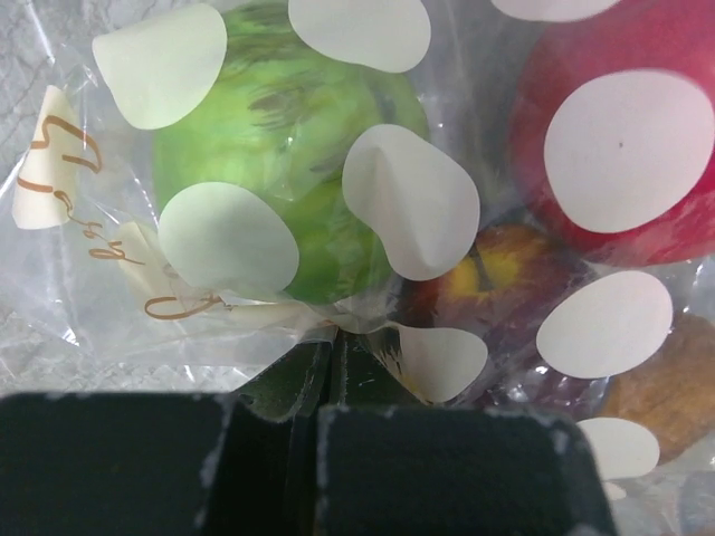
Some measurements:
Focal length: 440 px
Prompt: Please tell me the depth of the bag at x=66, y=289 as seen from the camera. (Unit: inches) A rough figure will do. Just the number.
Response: 7

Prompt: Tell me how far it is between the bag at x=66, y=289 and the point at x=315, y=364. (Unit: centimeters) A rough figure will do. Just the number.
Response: 13

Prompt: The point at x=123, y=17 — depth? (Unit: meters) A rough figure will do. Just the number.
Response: 0.13

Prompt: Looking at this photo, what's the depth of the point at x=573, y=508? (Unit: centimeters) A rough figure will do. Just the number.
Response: 3

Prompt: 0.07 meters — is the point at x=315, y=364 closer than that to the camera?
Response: No.

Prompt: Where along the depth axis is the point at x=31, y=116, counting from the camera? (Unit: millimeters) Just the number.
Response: 143

